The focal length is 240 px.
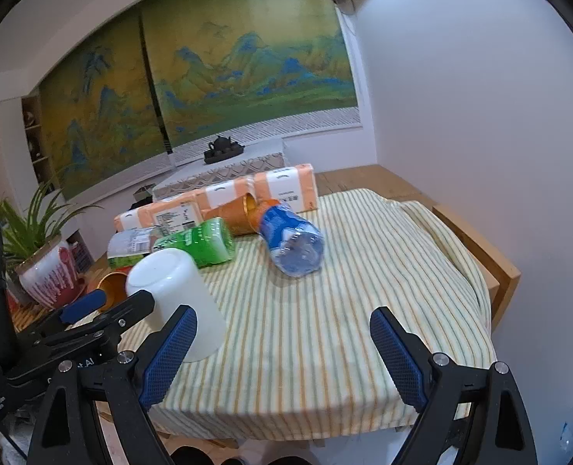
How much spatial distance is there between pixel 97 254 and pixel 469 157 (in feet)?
10.753

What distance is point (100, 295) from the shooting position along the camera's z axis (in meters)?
0.188

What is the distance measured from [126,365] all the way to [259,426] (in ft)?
0.537

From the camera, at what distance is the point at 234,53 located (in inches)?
54.32

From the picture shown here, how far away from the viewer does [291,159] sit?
180.1 cm

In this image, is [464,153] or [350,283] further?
[464,153]

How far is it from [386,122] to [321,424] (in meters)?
1.707

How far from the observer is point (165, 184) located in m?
1.160

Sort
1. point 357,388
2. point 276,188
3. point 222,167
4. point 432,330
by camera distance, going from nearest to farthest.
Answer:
1. point 357,388
2. point 432,330
3. point 276,188
4. point 222,167

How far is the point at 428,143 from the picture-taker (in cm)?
101.2

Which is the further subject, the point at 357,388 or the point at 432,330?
the point at 432,330

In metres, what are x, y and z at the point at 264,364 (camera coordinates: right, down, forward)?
(-0.020, 0.120, 0.194)

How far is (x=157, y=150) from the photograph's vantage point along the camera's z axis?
167.9 centimetres

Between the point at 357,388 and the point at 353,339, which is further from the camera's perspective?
the point at 353,339

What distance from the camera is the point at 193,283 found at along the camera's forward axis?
0.194 m

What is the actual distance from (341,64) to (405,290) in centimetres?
182.9

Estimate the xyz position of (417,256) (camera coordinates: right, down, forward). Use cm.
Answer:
(16.9, 2.9, 27.6)

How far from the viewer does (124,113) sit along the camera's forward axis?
149.0 centimetres

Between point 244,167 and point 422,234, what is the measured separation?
92.2 centimetres

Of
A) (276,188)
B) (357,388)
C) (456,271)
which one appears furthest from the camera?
(276,188)

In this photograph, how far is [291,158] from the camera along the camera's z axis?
1.798m

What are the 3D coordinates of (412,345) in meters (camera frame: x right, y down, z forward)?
(0.048, 0.043, 0.075)

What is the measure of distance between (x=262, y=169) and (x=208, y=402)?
1.044 metres
